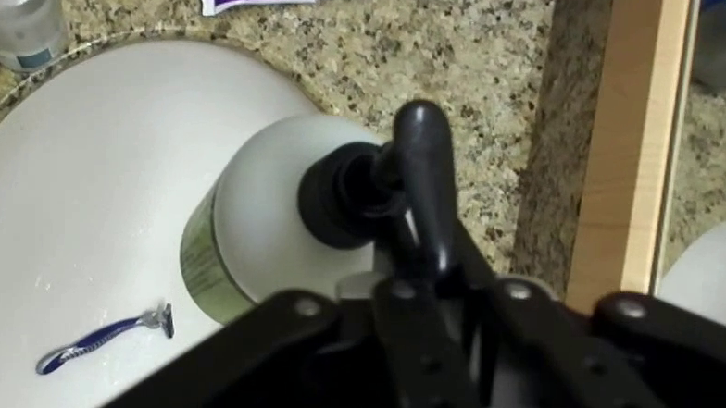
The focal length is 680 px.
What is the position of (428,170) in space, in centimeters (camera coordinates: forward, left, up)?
(13.6, -1.3, 0.7)

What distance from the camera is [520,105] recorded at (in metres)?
0.623

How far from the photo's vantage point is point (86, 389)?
0.503 metres

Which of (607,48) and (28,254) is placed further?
(607,48)

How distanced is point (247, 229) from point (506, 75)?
1.553ft

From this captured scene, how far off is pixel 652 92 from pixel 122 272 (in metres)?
0.414

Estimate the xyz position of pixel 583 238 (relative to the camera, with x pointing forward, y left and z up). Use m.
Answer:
(0.521, -0.162, -0.025)

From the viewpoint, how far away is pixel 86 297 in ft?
1.657

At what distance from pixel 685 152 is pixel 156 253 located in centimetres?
50.1

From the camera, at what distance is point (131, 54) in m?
0.510

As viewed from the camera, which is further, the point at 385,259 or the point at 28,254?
the point at 28,254

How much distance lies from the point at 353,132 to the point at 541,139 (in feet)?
1.461

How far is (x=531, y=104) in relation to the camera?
627 mm

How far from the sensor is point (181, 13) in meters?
0.518

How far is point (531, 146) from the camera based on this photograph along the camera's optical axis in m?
0.618

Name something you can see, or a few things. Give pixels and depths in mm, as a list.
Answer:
- white sink (80,163): 502 mm

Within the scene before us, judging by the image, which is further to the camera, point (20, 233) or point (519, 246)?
point (519, 246)

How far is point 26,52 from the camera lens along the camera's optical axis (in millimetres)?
430
